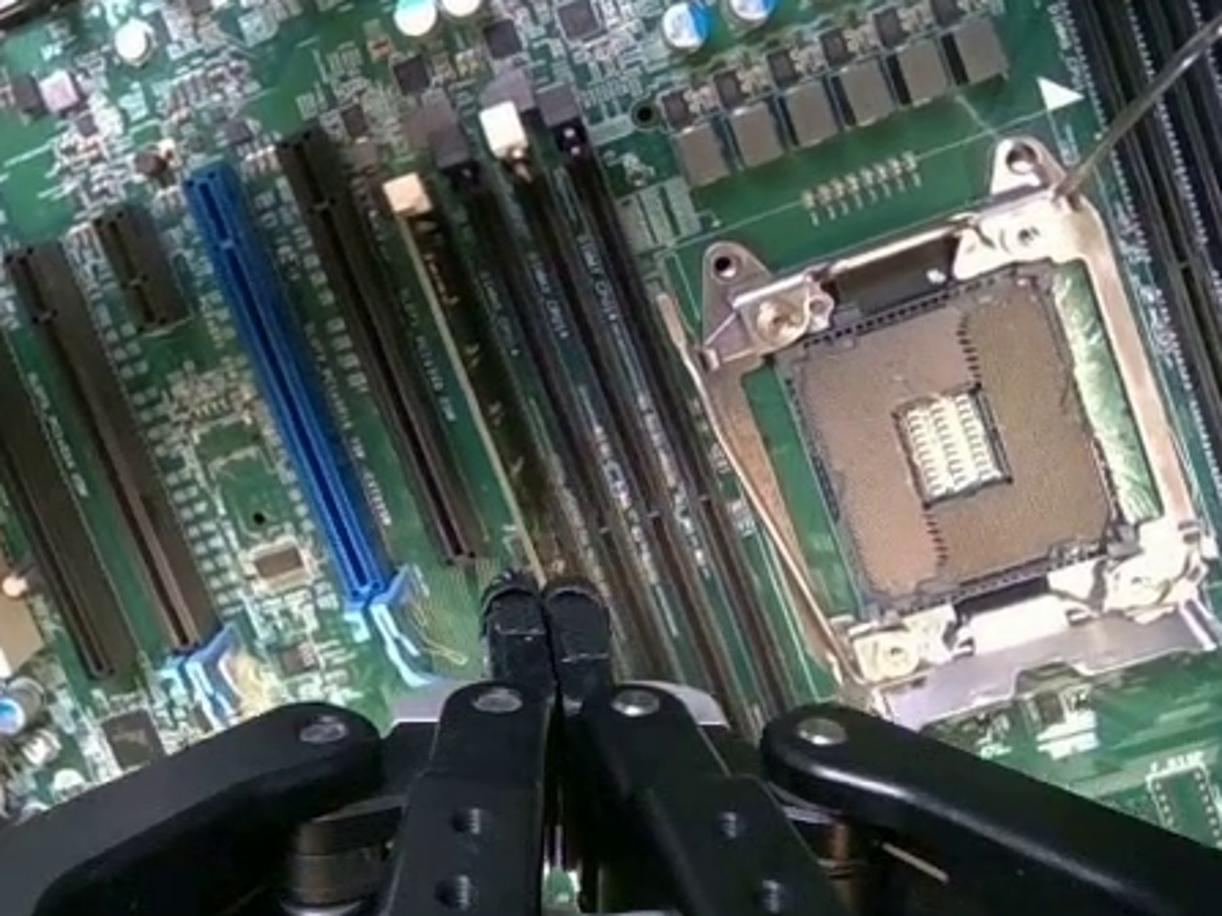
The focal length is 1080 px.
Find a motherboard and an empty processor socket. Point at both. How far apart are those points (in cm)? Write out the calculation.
Motherboard: pixel (269, 86), depth ≈ 21.3 cm
Empty processor socket: pixel (949, 438), depth ≈ 20.5 cm
Offset across the image ≈ 14.8 cm
Depth offset = 21.3 − 20.5 = 0.8 cm
Straight-line distance = √(offset across the image² + depth offset²) = √(14.8² + 0.8²) = 14.8 cm
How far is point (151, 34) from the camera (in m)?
0.214
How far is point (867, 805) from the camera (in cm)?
9.5
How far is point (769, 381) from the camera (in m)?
0.207
